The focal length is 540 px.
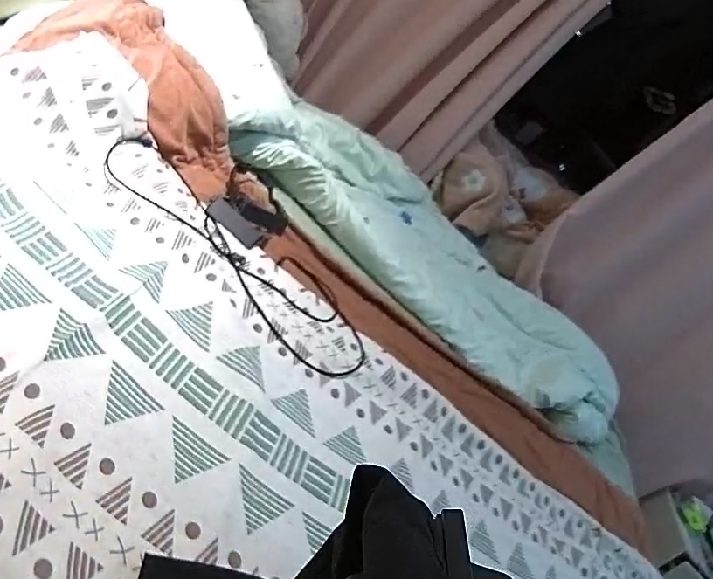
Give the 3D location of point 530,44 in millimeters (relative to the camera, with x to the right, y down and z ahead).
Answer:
(476, -734, 1395)

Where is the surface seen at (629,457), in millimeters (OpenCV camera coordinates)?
(983, 584, 1682)

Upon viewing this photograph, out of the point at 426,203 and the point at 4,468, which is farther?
the point at 426,203

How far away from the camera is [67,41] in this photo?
69.7 cm

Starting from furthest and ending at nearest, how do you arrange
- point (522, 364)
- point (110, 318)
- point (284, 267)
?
1. point (522, 364)
2. point (284, 267)
3. point (110, 318)

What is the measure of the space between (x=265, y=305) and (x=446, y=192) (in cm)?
102.3

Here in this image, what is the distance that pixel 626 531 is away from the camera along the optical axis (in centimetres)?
104.7

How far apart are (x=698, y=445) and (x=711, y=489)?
0.22 meters

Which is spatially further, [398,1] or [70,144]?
[398,1]

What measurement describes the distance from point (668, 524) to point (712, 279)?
882mm

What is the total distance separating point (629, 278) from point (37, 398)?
164.7cm

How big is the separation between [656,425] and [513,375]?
0.88 metres

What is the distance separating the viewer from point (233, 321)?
0.67 m

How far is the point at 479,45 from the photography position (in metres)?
1.44

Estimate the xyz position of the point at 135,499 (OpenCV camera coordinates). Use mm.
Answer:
(-191, 168, 400)

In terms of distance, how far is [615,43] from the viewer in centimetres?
164.3

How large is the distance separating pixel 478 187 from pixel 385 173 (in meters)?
0.36

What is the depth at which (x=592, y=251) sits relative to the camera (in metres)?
1.55

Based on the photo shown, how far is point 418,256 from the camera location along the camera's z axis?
1.27 metres

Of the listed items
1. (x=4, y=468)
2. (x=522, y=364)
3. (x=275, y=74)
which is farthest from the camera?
(x=522, y=364)

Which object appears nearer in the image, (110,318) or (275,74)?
(110,318)

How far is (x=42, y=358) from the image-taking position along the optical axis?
0.43 m

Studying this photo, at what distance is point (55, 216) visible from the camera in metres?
0.58
